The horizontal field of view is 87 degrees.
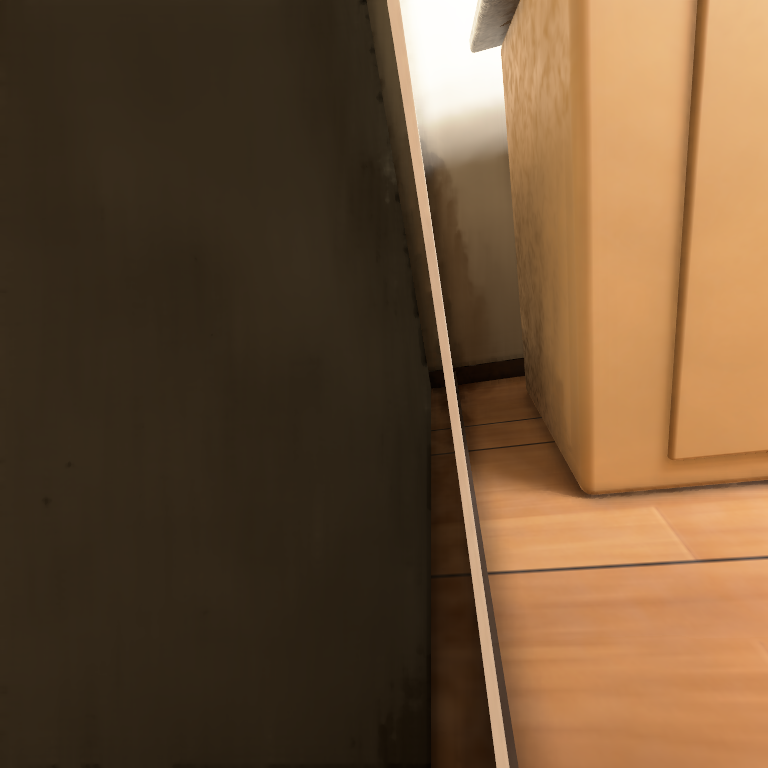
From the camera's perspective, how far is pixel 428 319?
1.274 meters

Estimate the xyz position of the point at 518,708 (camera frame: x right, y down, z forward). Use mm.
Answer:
(152, 366, 454)

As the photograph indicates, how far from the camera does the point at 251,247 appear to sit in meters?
0.180

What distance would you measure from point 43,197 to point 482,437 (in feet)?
3.235

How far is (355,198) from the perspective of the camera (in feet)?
1.493

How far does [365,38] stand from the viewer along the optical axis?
83.0cm

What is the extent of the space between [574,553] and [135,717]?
67.5cm

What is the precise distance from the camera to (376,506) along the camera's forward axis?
13.60 inches

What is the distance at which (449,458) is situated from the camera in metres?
0.946

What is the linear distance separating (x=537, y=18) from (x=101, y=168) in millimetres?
775

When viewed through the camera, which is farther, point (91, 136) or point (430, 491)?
point (430, 491)

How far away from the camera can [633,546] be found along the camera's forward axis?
62.2 centimetres

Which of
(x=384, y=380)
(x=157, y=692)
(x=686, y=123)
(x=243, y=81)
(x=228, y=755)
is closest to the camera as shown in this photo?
(x=157, y=692)

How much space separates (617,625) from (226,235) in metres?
0.629

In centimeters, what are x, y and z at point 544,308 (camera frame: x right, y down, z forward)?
(32.7, -15.4, 82.1)

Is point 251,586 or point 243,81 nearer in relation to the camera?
point 251,586

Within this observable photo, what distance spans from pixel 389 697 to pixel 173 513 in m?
0.282

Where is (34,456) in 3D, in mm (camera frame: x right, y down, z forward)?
(-67, 14, 77)

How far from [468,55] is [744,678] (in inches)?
50.90

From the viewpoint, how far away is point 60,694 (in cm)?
7.6

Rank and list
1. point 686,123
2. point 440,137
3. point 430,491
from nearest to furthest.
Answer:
point 686,123 < point 430,491 < point 440,137

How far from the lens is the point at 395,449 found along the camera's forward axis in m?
0.482

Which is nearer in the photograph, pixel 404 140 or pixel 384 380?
pixel 384 380
